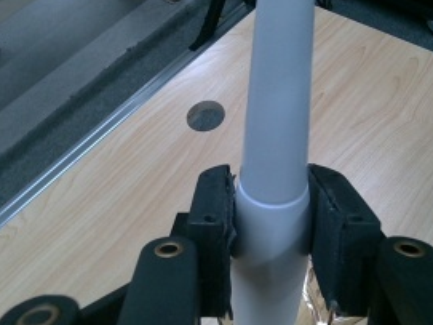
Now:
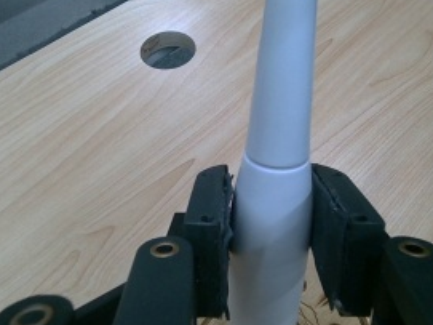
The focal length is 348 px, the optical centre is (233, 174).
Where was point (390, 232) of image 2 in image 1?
hidden
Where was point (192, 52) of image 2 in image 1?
[223, 115]
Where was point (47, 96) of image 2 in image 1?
[130, 160]
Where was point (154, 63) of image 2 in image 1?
[197, 127]
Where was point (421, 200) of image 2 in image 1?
[386, 210]
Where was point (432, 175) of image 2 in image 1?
[395, 191]
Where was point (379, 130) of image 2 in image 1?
[358, 162]
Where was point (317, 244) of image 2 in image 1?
on the gripper
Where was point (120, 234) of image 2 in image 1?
hidden
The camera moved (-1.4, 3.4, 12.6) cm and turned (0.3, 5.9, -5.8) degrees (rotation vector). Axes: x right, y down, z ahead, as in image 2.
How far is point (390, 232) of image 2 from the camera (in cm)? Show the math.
Match in image 1: hidden, so can't triangulate
Estimated depth ≈ 22.1 cm
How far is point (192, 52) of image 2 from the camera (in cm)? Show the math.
Match in image 1: (223, 115)
Lens distortion: small
Without the rotation = (223, 115) rotated by (-0.3, -5.9, 5.8) degrees = (193, 114)
Disparity in y = 114 − 52 = 62 px
Pixels from centre = 114 − 174 = -60 px
Depth = (focal length × move down − pixels from centre × move ahead) ÷ disparity = (348 × 3.4 − (-60) × 12.6) ÷ 62 = (1183.2 − (-756)) ÷ 62 = 1939.2 ÷ 62 = 31.3 cm
